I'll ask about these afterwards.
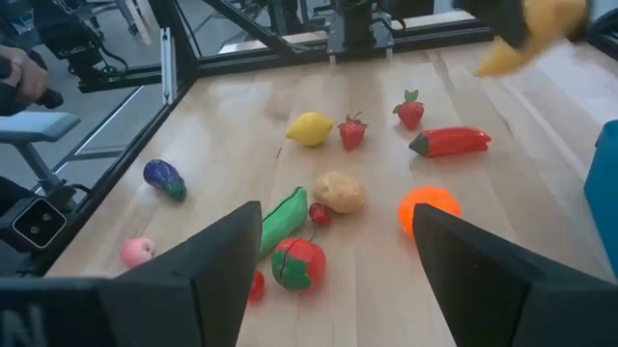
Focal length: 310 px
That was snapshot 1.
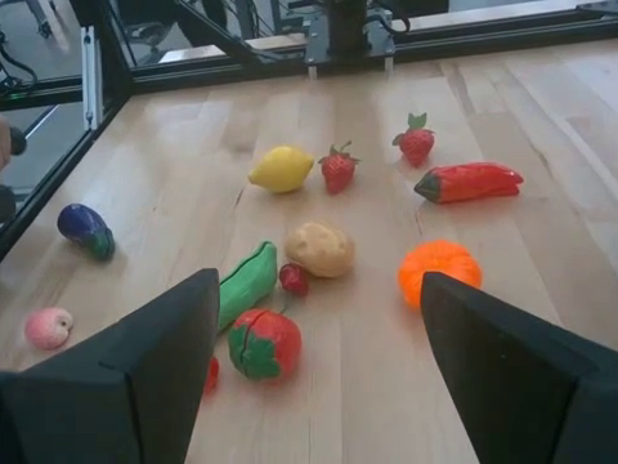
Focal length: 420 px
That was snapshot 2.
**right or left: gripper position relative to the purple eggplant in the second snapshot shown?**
Right

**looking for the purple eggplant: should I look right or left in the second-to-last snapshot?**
Left

